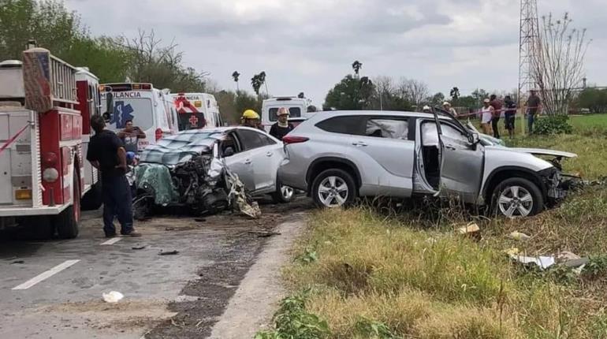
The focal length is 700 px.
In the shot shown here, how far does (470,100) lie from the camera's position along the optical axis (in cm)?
4894

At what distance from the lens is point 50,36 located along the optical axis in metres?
28.3

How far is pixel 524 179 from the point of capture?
10.6 metres

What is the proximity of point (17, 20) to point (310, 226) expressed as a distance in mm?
21113

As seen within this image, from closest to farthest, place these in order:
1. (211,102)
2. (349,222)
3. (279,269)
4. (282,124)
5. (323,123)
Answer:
1. (279,269)
2. (349,222)
3. (323,123)
4. (282,124)
5. (211,102)

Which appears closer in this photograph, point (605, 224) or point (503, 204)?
point (605, 224)

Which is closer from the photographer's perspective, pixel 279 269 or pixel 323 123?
pixel 279 269

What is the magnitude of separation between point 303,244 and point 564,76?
21053 mm

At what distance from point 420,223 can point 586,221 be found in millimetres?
2308

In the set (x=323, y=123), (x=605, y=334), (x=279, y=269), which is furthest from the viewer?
(x=323, y=123)

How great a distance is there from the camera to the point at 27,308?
635 cm

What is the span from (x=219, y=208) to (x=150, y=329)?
6.37 meters

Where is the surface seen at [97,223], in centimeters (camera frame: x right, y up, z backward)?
(-345, -90, -1177)

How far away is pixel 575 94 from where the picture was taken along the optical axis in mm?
27484

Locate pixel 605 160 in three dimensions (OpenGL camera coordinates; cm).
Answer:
(674, 20, -1571)

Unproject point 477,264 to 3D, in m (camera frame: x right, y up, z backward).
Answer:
(1.49, -0.81, -6.02)

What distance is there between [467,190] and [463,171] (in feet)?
1.03

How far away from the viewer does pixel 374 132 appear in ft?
37.6

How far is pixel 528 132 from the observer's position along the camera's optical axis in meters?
24.7

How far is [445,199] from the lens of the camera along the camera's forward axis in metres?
10.6

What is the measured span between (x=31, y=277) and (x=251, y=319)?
3.07m

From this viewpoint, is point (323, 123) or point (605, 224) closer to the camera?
point (605, 224)

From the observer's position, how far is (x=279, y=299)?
20.5 feet
